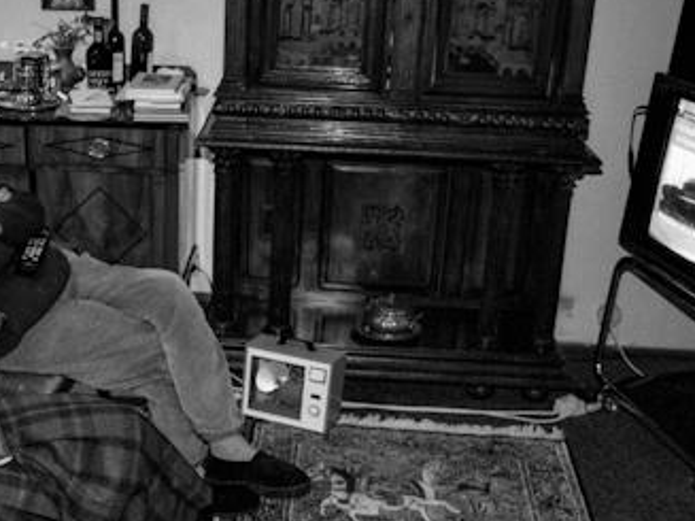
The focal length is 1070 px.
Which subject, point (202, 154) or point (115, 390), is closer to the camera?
point (115, 390)

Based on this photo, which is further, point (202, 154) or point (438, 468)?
point (202, 154)

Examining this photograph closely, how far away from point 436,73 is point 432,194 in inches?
17.9

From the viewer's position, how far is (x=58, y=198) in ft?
13.1

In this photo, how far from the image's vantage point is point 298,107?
150 inches

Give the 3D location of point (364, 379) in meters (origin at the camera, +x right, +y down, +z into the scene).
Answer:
(0.06, 0.46, 4.16)

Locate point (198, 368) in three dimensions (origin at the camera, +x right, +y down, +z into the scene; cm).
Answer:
(-43, 32, 311)

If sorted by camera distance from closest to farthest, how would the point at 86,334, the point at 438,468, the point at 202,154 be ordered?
the point at 86,334 < the point at 438,468 < the point at 202,154

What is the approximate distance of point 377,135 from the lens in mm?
3828

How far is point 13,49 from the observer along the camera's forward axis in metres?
4.39

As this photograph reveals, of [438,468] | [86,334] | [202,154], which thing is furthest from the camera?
[202,154]

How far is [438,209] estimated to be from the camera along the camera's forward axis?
161 inches

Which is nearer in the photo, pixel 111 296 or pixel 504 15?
pixel 111 296

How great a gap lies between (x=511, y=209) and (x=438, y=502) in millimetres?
1169

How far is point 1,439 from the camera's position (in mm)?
2247

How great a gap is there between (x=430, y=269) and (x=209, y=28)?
132cm

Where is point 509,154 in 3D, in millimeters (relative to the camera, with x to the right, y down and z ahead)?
(553, -365, 3812)

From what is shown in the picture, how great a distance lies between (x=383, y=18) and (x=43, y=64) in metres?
1.32

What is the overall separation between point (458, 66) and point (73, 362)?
1.77m

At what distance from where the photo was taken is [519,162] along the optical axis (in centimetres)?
382

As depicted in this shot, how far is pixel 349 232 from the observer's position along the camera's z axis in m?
4.09

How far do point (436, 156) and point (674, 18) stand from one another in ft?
3.96

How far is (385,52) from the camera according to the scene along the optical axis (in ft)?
12.6
